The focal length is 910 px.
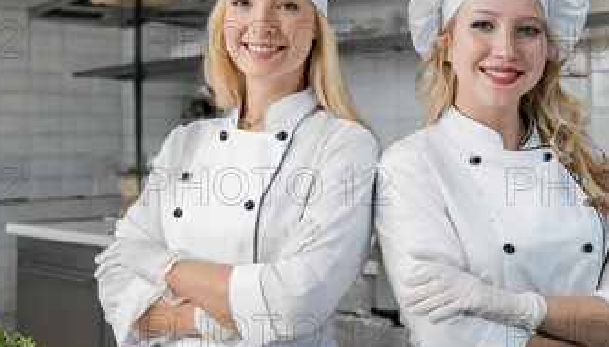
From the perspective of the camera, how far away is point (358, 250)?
1.62 metres

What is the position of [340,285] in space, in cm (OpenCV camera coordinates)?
(6, 20, 159)

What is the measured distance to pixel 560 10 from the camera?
1.69 meters

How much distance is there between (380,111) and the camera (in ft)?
13.8

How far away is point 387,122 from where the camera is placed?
164 inches

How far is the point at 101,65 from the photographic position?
18.8 feet

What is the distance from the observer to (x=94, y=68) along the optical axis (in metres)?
5.23

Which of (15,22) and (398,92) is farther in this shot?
(15,22)

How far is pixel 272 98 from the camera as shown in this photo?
1.79 meters

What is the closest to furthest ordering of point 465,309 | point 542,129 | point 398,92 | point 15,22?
point 465,309 → point 542,129 → point 398,92 → point 15,22

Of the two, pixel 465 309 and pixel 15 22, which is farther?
pixel 15 22

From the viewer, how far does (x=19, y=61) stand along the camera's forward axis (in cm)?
531

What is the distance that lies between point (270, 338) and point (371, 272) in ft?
5.15

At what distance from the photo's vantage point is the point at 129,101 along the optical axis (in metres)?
5.86

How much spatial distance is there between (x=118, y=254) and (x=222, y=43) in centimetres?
46

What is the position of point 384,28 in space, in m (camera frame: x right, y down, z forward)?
(0.36, -0.66, 4.12)

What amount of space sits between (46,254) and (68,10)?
127cm

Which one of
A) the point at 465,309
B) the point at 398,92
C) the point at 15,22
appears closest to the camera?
the point at 465,309

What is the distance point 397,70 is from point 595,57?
0.96 metres

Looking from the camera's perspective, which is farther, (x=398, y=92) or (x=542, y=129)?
(x=398, y=92)

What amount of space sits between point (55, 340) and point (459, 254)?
331cm

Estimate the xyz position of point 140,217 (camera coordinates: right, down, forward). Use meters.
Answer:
(-0.34, 0.09, 1.88)

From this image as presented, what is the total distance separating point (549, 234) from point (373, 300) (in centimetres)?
158
